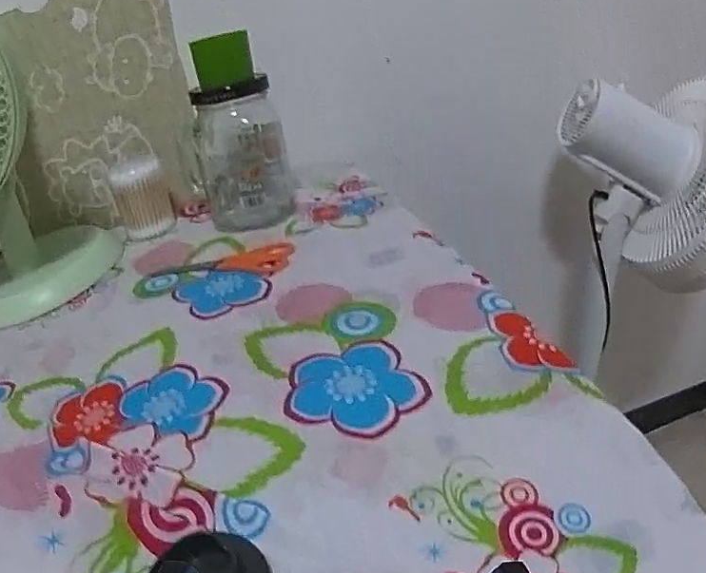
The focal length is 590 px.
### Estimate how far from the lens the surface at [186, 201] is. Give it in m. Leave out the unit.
0.649

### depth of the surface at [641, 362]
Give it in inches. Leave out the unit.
42.4

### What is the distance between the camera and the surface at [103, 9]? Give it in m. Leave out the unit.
0.536

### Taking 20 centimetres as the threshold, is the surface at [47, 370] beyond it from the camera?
yes

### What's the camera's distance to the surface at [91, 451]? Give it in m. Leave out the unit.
0.305

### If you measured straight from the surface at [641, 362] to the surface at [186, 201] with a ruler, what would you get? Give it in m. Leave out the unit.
0.909

